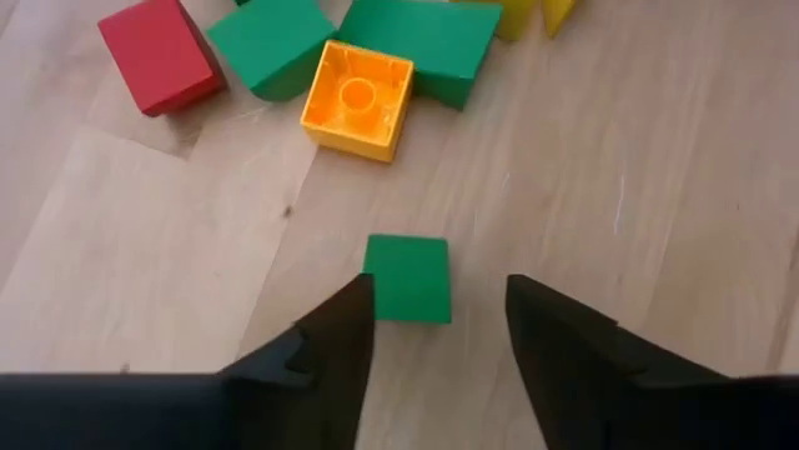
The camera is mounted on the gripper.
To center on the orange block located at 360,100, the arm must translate left.
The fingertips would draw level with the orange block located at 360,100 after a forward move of 2 in.
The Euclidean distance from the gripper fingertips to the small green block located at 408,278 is 1 in.
